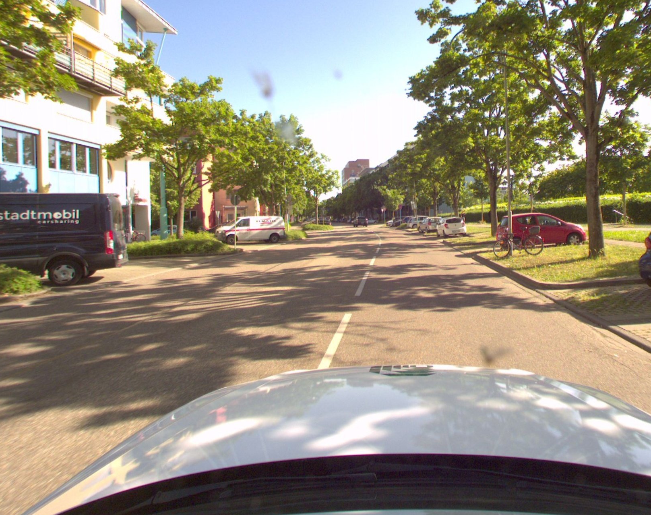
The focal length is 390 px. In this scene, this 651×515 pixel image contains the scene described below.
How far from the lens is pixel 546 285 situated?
759cm

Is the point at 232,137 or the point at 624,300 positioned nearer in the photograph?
the point at 624,300

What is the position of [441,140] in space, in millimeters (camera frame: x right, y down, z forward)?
(6377, -6281, 19954)

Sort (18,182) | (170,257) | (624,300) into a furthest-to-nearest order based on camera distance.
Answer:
(18,182)
(170,257)
(624,300)

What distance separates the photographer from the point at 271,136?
31557mm

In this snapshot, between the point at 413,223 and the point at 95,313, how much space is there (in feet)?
127

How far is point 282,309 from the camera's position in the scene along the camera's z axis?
7.24 m

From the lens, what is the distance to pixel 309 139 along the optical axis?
3544 centimetres

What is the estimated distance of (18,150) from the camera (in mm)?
21032

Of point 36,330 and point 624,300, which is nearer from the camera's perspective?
point 624,300

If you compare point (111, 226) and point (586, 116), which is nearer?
point (586, 116)

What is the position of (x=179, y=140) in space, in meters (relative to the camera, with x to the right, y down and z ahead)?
(-7.12, -5.90, 20.91)

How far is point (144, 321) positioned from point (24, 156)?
65.1 ft

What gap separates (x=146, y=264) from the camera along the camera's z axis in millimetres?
17231

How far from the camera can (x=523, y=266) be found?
33.1ft

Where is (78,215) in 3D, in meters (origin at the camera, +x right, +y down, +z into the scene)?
(-6.39, -1.19, 11.78)

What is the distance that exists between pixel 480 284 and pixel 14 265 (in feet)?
37.6

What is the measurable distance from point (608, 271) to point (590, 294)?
221 centimetres

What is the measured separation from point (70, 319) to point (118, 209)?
5.81 m

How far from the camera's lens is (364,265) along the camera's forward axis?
12726 millimetres

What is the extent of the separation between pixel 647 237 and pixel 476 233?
21996 millimetres

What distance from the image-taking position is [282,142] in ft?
102

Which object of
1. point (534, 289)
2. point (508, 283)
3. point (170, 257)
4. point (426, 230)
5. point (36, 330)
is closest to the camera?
point (36, 330)
